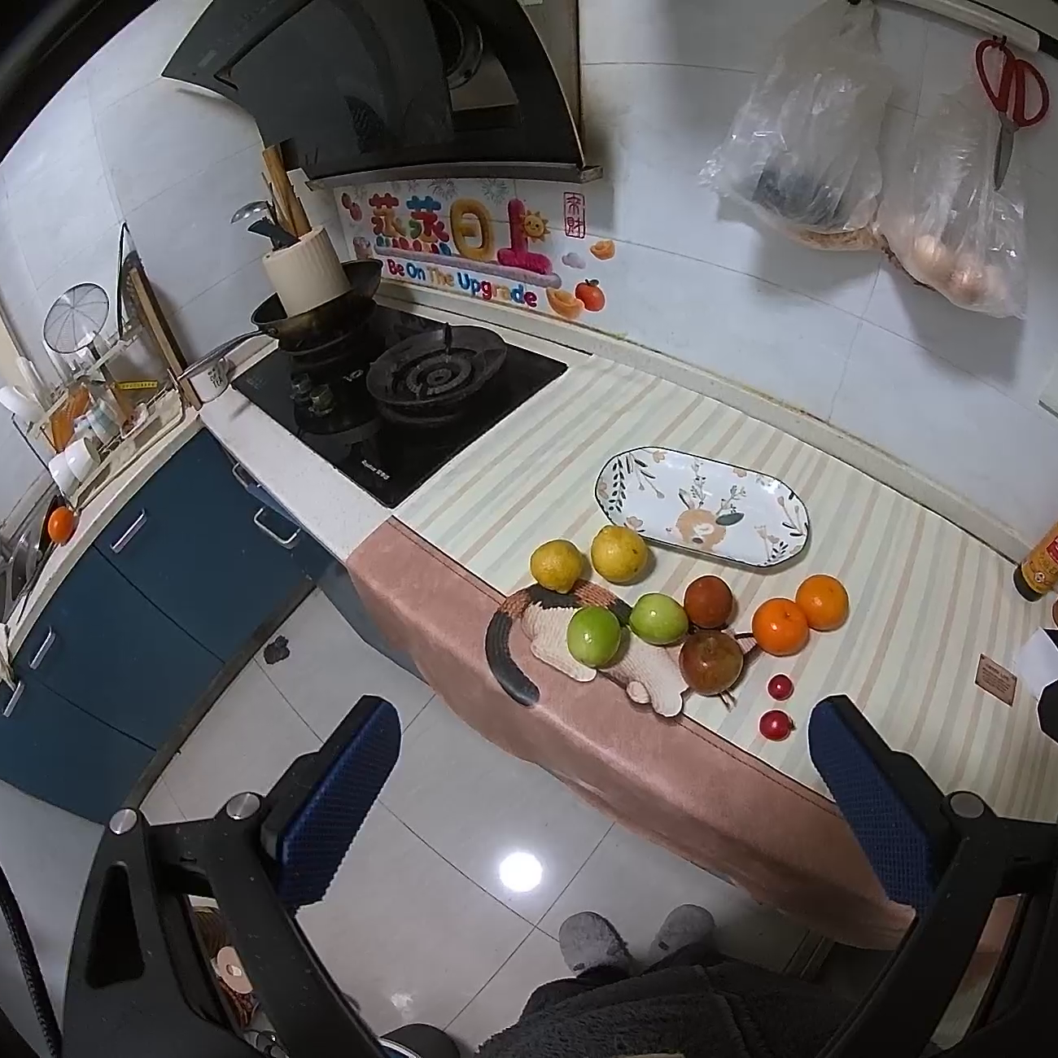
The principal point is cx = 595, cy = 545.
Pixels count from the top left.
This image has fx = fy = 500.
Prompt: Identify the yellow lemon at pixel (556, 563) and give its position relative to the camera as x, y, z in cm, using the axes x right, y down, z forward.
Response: (-5.0, 1.2, 54.6)

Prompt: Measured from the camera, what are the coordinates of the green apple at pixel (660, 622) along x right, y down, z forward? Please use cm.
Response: (5.9, 7.2, 50.5)

